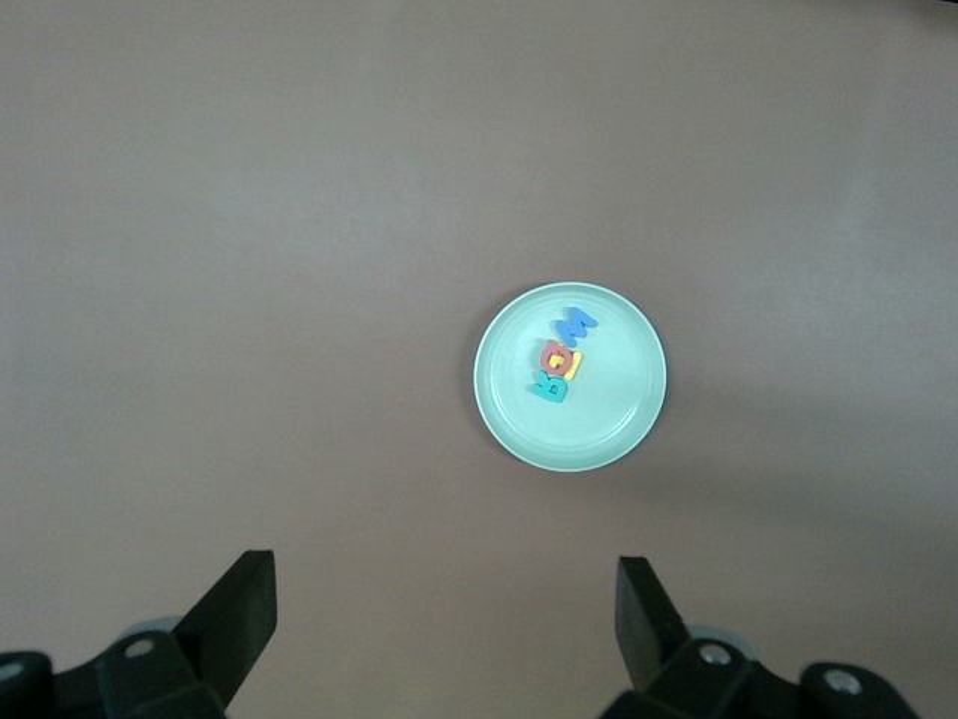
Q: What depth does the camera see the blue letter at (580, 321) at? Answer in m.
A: Depth: 0.613 meters.
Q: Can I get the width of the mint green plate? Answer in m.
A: Close to 0.199 meters.
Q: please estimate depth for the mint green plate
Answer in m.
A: That's 0.622 meters.
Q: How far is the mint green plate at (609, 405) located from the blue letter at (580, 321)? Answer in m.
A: Straight line: 0.096 meters.
